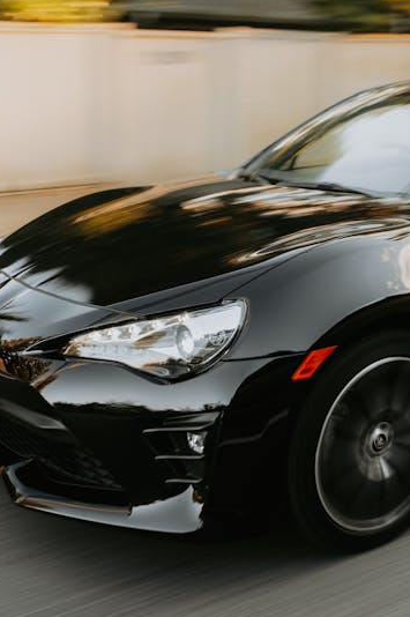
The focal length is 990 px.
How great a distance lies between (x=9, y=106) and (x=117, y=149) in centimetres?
131

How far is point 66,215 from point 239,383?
149cm

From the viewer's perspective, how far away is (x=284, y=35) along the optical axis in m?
11.2

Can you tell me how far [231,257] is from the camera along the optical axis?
9.50ft

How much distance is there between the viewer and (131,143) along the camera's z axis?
33.9ft

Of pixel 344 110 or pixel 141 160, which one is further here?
pixel 141 160

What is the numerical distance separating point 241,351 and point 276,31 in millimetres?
9161

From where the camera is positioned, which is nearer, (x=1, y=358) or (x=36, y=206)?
(x=1, y=358)

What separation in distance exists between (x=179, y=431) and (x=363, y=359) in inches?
22.8

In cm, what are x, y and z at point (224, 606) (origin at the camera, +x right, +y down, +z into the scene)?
(5, 81, 271)

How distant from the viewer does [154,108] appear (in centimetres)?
1040

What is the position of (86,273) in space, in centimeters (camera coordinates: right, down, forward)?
(-37, -11, 309)

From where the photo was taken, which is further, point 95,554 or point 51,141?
point 51,141

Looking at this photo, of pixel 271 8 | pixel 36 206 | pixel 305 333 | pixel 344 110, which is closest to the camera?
pixel 305 333

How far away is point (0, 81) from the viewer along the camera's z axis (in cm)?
923

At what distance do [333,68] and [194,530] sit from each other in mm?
9829

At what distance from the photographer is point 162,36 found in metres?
10.2

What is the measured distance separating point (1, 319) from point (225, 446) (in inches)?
33.1

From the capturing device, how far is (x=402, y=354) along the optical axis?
9.46 feet

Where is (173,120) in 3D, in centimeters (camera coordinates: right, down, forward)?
(-33, -201, 1059)

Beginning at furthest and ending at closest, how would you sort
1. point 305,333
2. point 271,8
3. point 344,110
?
point 271,8 > point 344,110 > point 305,333

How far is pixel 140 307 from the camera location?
2.75 metres

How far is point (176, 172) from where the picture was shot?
1075 cm
